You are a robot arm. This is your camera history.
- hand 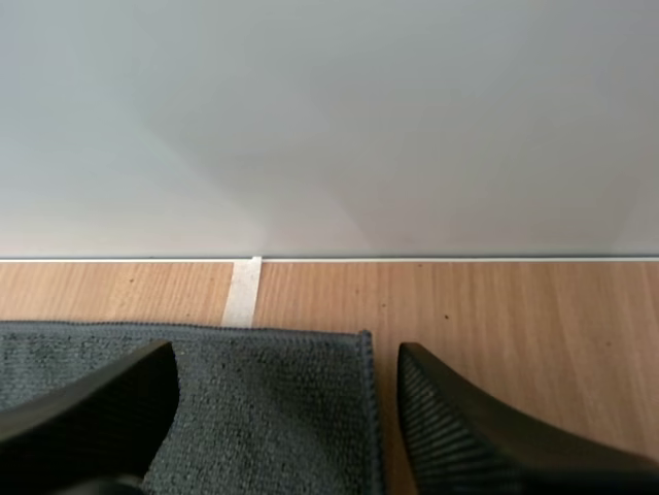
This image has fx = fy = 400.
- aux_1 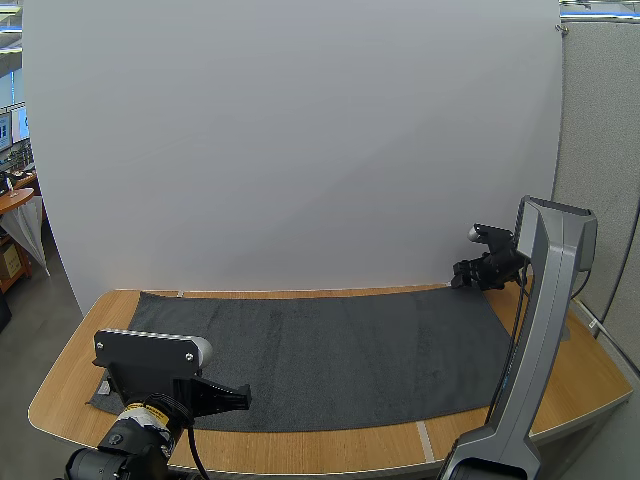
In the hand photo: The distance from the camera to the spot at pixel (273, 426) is 5 inches.
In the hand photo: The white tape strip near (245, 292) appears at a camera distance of 6 inches.
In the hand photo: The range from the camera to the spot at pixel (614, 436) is 4 inches.
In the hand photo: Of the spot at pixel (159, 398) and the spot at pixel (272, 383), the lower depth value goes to the spot at pixel (159, 398).
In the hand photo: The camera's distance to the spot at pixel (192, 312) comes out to 6 inches.
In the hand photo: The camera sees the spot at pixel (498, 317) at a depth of 5 inches.
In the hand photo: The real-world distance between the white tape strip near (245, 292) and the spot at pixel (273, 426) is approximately 2 inches.
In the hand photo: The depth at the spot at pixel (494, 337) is 5 inches.
